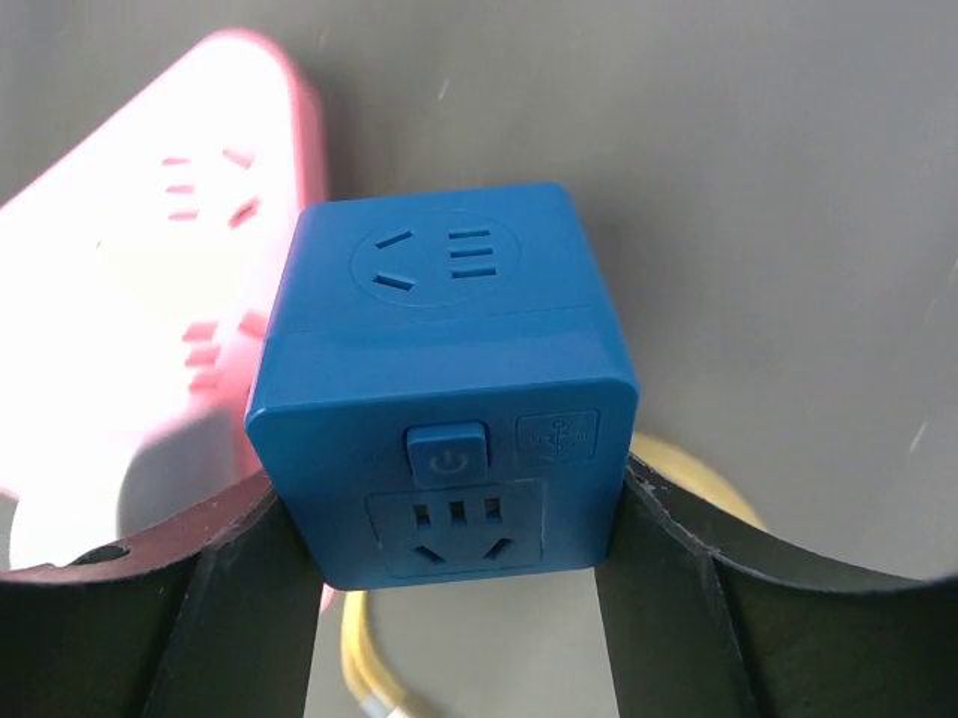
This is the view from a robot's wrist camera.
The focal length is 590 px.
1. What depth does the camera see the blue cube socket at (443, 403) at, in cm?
8.4
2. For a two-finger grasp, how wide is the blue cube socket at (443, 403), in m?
0.056
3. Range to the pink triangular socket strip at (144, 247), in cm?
13.9
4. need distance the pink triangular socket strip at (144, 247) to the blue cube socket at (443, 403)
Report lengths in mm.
99
